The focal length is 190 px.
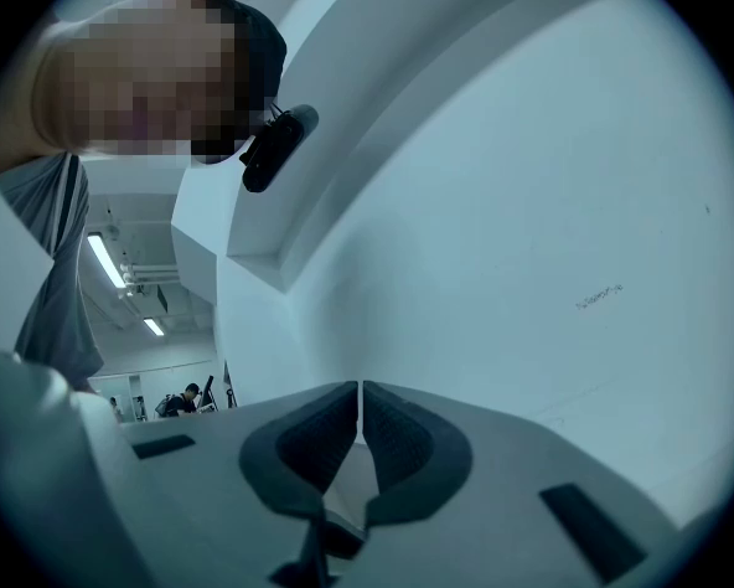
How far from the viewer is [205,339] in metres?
3.936

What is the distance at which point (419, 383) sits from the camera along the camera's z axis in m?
0.250

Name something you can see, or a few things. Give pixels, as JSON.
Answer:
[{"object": "white wall", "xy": [558, 226]}]

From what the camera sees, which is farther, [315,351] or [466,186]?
[315,351]

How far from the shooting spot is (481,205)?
17.6 centimetres

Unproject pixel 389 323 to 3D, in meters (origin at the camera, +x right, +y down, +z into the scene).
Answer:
(0.035, 0.044, 0.279)

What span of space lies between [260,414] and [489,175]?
0.269m

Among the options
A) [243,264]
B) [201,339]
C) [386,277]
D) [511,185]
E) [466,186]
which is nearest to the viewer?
[511,185]

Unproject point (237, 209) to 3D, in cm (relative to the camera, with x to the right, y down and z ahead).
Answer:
(-29.4, -19.4, 35.2)

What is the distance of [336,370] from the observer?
38.7cm

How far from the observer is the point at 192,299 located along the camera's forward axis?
2.953 metres

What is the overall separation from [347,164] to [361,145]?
4.3cm

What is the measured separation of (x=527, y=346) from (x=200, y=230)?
778mm

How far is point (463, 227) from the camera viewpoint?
0.638 feet

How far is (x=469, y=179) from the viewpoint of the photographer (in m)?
0.180

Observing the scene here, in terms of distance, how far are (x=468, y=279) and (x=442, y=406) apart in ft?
0.539

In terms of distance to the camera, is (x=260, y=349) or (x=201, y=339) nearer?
(x=260, y=349)

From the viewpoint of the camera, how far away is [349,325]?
1.133ft
